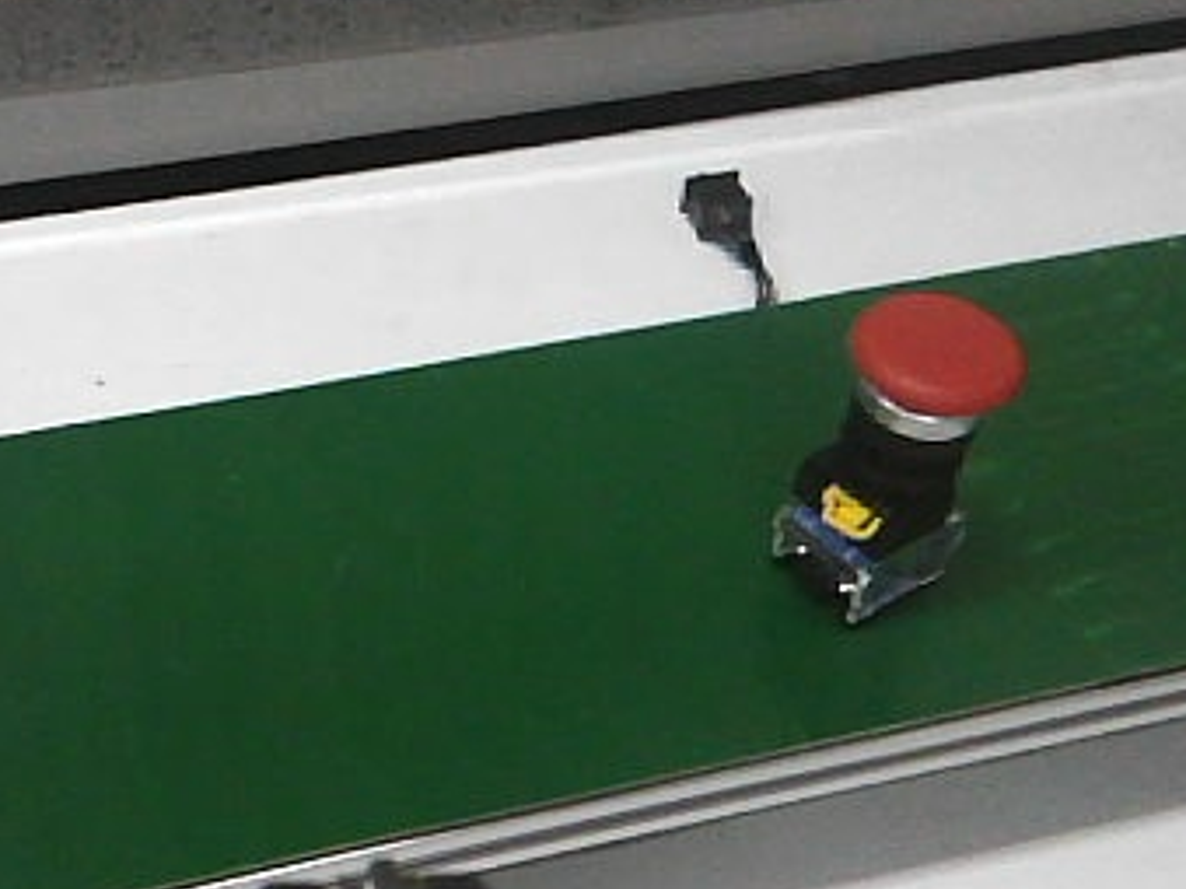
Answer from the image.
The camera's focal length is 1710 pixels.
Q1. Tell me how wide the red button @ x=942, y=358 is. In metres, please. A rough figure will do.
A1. 0.04 m

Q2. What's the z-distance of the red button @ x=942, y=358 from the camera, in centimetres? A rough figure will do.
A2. 37 cm

